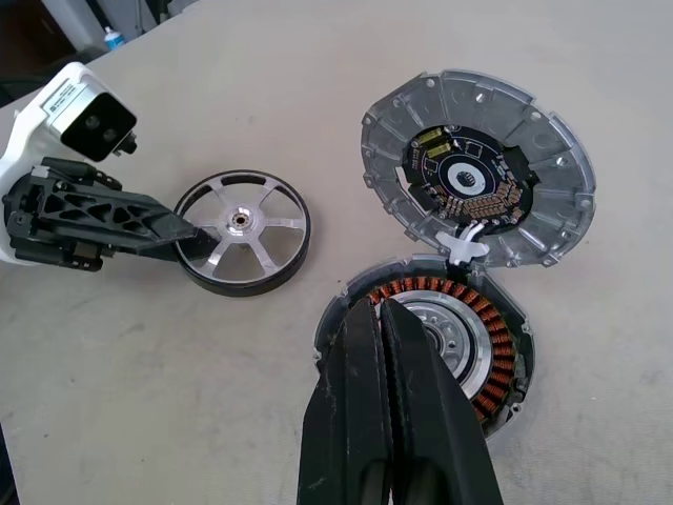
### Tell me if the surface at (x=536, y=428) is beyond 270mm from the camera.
No

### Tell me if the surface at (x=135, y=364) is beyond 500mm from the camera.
No

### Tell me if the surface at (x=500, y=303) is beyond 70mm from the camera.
Yes

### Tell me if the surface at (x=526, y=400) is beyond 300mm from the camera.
No

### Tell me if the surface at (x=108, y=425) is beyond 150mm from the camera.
Yes

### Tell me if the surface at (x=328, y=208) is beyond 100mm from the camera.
Yes

